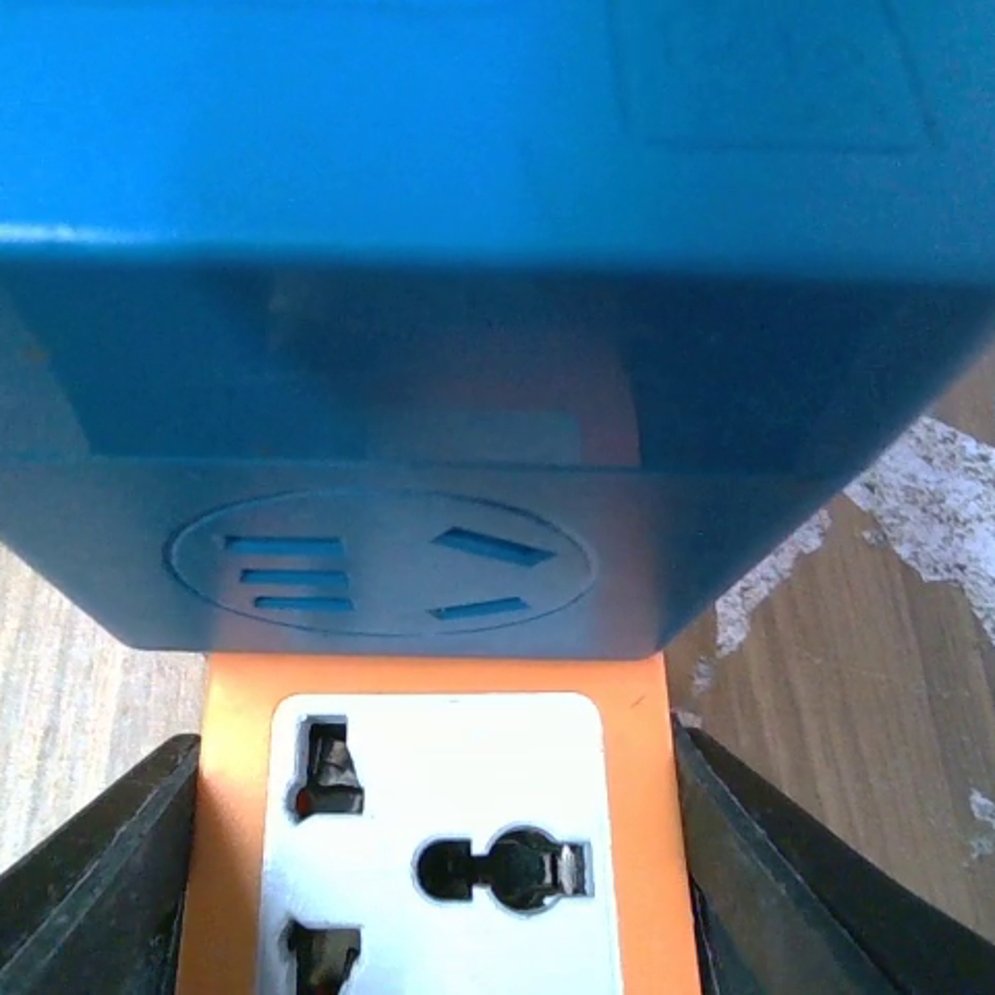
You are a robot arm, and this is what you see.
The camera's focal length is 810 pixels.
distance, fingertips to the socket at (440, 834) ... 16 millimetres
